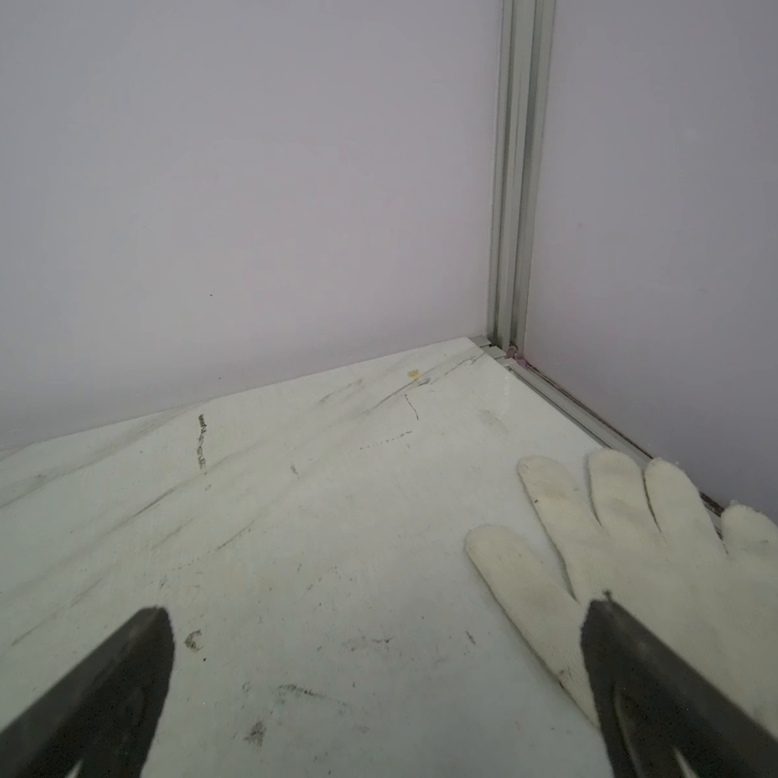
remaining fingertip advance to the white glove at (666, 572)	9.4 cm.
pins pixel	Not visible.
